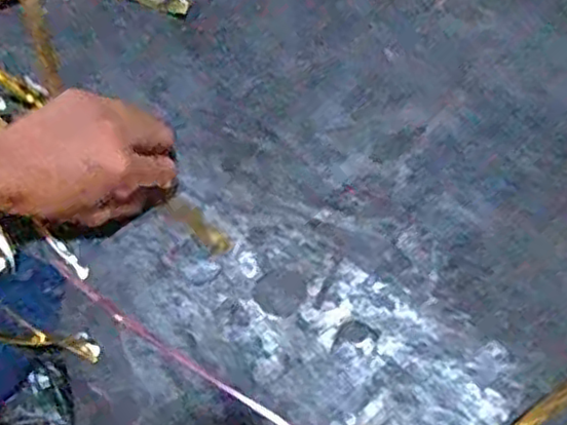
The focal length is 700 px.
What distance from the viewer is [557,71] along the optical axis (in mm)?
584

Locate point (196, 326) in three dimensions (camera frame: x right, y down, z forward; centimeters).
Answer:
(-6.7, 8.8, 53.4)

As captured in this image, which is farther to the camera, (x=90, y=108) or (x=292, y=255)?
(x=292, y=255)

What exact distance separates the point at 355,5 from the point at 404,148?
13.0 cm

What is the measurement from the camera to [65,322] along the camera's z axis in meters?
0.520

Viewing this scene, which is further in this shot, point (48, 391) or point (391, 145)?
point (391, 145)

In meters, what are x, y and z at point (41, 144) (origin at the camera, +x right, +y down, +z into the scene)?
(-0.155, -0.044, 0.439)

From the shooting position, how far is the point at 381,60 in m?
0.588

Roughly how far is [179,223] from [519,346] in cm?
26.9

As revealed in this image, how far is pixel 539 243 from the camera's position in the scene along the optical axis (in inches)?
21.44

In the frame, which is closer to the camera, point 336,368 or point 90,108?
point 90,108

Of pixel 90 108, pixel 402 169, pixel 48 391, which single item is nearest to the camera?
pixel 90 108

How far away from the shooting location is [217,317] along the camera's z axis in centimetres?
53.3

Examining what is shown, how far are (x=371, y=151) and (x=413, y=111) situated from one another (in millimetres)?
50

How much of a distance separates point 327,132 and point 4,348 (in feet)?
0.981

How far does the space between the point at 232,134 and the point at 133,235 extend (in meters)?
0.113

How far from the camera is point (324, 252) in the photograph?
21.33 inches

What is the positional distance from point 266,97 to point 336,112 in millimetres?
59

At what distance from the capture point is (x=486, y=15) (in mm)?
593

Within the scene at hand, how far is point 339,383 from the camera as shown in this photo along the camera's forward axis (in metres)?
0.519

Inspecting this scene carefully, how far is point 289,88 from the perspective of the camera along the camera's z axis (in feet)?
1.901

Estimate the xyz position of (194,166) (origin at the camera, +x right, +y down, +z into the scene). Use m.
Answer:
(-0.070, -0.036, 0.547)

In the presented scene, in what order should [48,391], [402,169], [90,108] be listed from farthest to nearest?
[402,169], [48,391], [90,108]
